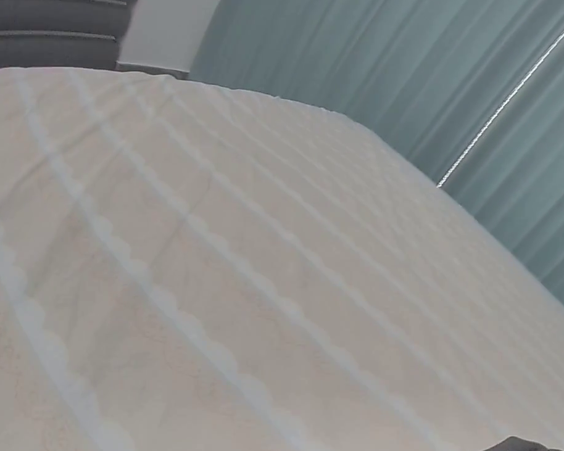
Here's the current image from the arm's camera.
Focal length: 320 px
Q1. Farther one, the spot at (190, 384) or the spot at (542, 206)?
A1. The spot at (542, 206)

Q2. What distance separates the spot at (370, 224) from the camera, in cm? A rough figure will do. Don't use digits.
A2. Forty-five centimetres

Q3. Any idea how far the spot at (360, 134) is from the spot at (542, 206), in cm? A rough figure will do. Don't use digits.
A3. Seventy-eight centimetres

